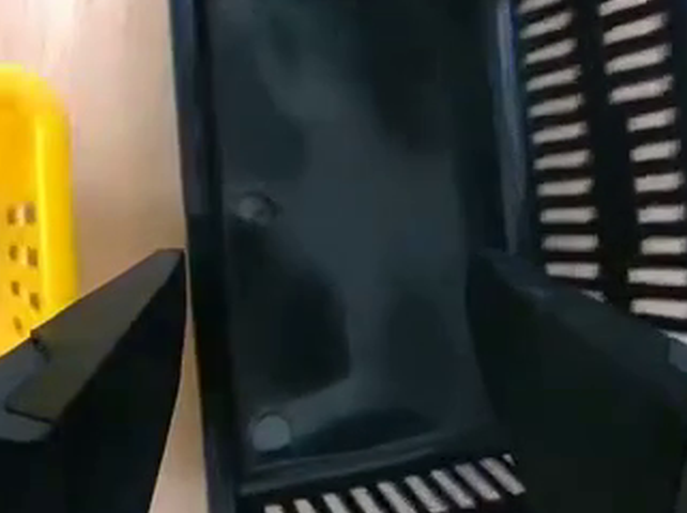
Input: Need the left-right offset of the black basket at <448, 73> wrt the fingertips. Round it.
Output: 4 centimetres right
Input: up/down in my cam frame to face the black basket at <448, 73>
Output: up
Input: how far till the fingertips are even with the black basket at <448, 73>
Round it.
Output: 9 centimetres
